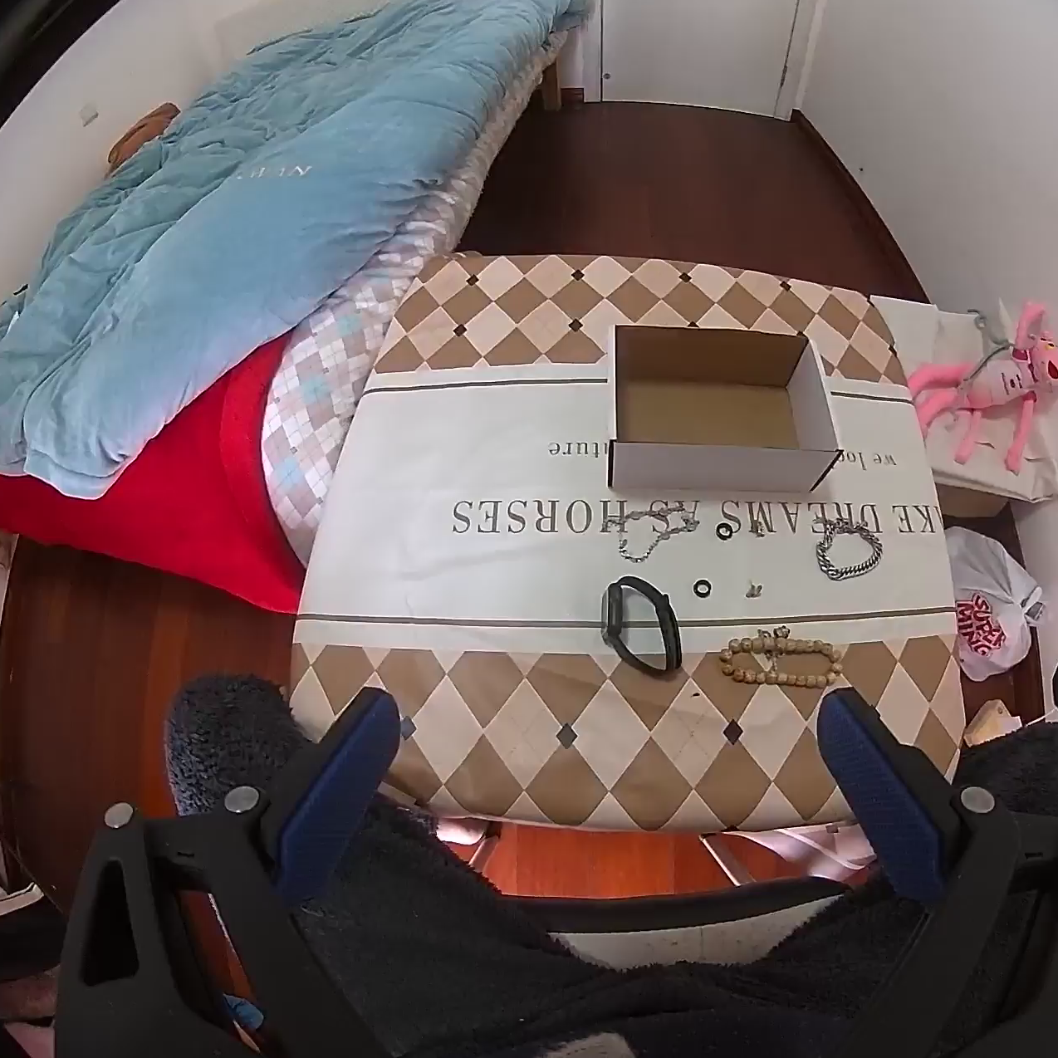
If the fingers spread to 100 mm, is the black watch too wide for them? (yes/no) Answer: No.
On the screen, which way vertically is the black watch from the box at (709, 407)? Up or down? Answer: down
